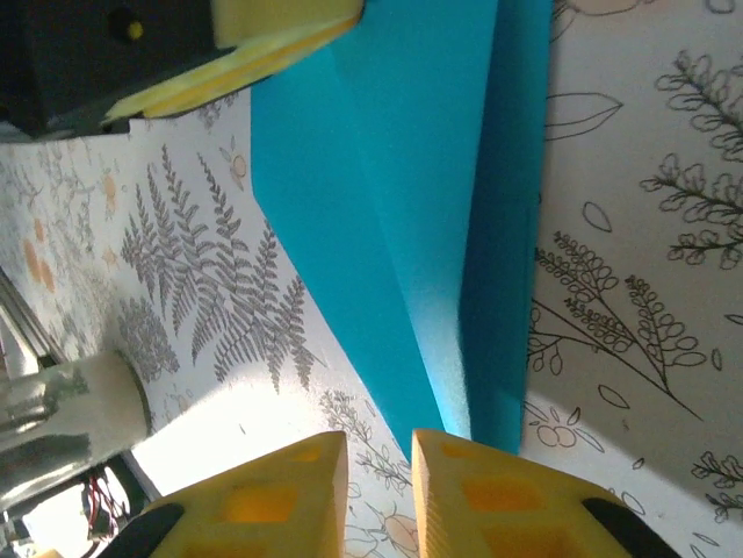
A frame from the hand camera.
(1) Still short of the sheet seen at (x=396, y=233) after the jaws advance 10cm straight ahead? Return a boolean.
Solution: False
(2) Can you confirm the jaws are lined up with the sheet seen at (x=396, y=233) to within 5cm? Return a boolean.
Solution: True
